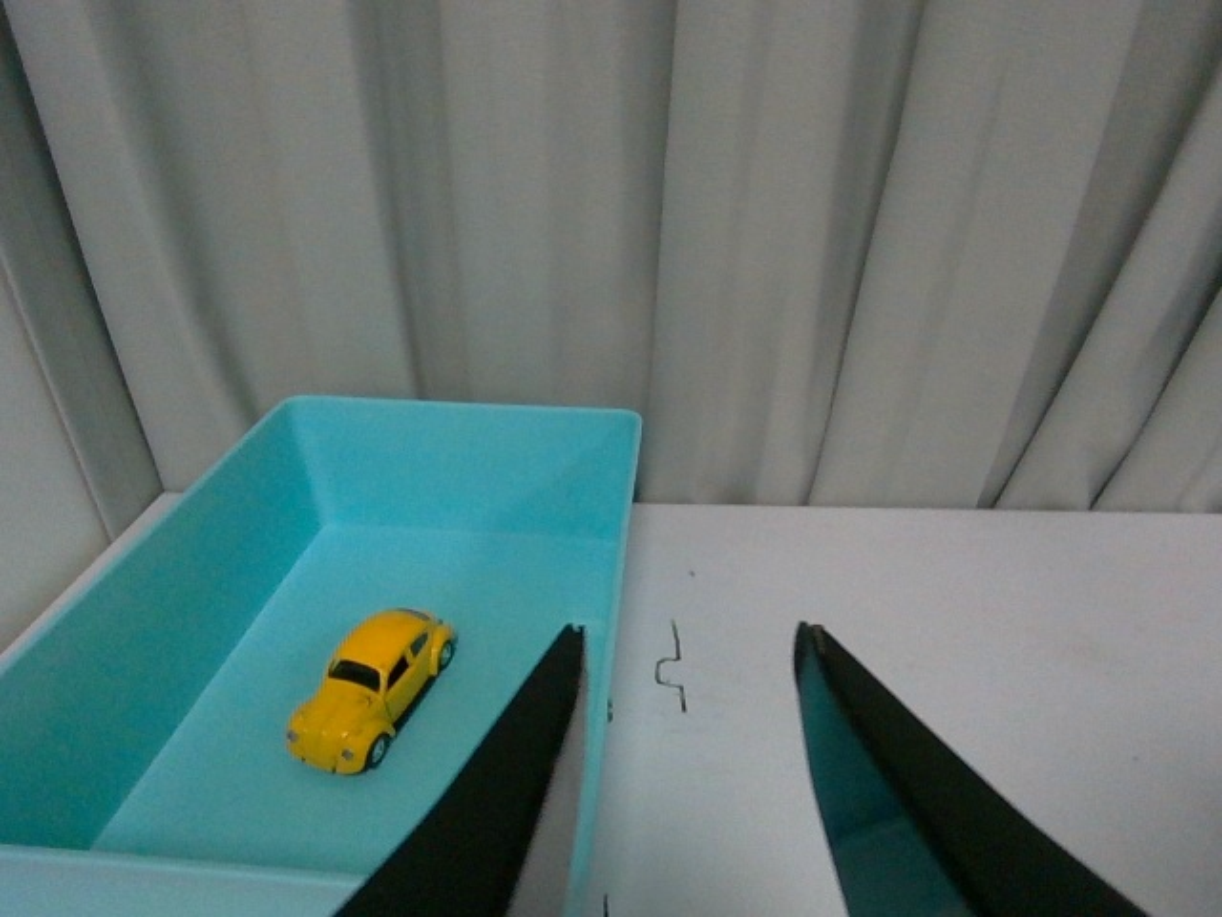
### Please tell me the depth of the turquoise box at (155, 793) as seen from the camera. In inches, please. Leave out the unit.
14.4

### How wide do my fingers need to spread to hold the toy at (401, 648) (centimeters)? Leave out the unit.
4.5

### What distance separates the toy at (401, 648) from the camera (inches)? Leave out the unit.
15.7

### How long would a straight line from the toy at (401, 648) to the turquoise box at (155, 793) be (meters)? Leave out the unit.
0.133

